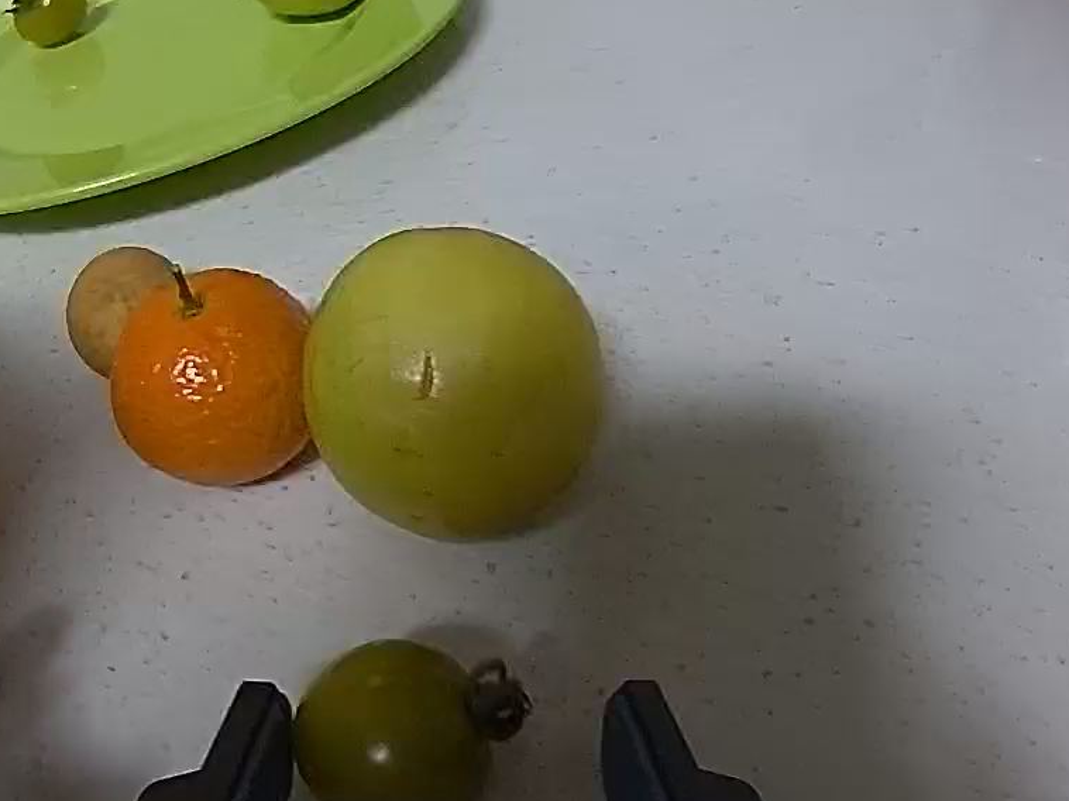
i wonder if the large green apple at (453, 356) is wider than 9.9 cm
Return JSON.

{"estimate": false}

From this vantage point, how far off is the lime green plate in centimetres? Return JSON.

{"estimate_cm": 25.8}

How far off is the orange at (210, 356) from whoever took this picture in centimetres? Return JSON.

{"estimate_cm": 14.2}

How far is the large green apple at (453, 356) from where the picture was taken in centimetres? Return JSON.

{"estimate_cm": 12.3}

